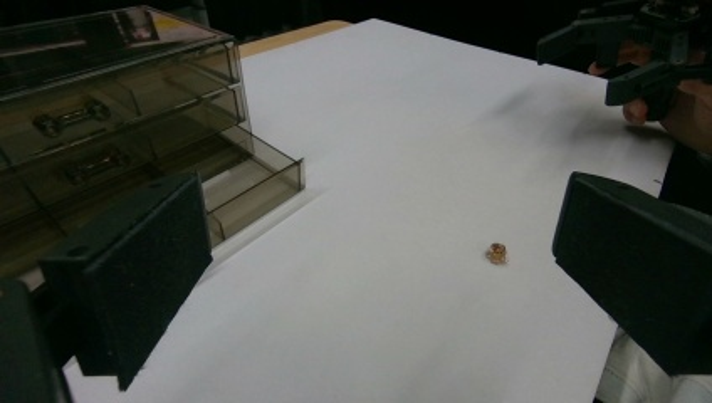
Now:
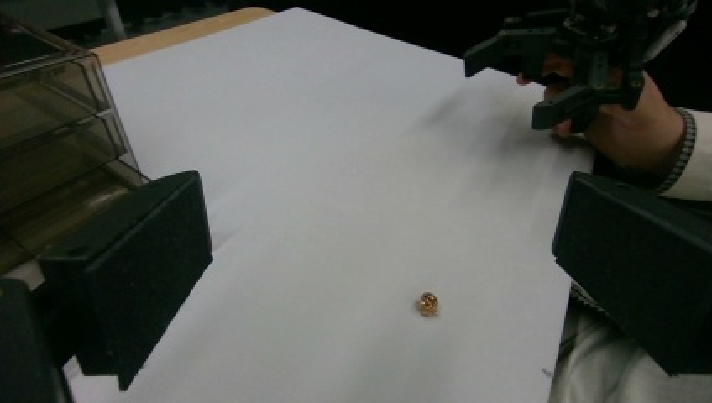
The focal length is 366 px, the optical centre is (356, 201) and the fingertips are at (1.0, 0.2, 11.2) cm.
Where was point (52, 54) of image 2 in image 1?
[207, 37]
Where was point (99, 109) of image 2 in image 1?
[232, 82]
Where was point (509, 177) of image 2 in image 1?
[580, 160]
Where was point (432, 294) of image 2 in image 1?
[501, 244]
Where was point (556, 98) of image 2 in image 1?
[632, 73]
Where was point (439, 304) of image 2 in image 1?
[508, 253]
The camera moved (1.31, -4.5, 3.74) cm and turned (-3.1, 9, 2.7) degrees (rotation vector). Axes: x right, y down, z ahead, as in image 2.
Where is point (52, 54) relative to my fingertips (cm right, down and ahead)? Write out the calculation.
Match in image 1: (207, 37)
Lens distortion: small
Corrected for the turn = (207, 37) rotated by (3.1, -9, -2.7) degrees = (120, 7)
Disparity in x = 120 - 52 = 68 px
Pixels from centre = 120 - 356 = -236 px
Depth = (focal length * move right - pixels from centre * move ahead) / disparity = (366 * 1.31 - (-236) * 3.74) / 68 = (479.46 - (-882.64)) / 68 = 1362.1 / 68 = 20.0 cm
Right of the camera: about -16.8 cm
Down from the camera: about -8.1 cm
Offset = (right, down, depth) - fingertips = (-16.8, -8.1, 20.0) - (1.0, 0.2, 11.2) = (-17.8, -8.3, 8.8) cm
Is that point where the fingertips would close? no
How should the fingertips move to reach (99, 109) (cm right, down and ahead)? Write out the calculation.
Match in image 1: (232, 82)
Lens distortion: small
Corrected for the turn = (232, 82) rotated by (3.1, -9, -2.7) degrees = (154, 58)
Disparity in x = 154 - 99 = 55 px
Pixels from centre = 154 - 356 = -202 px
Depth = (focal length * move right - pixels from centre * move ahead) / disparity = (366 * 1.31 - (-202) * 3.74) / 55 = (479.46 - (-755.48)) / 55 = 1234.94 / 55 = 22.5 cm
Right of the camera: about -16.0 cm
Down from the camera: about -5.7 cm
Offset = (right, down, depth) - fingertips = (-16.0, -5.7, 22.5) - (1.0, 0.2, 11.2) = (-17.0, -5.9, 11.3) cm
Is that point where the fingertips would close? no
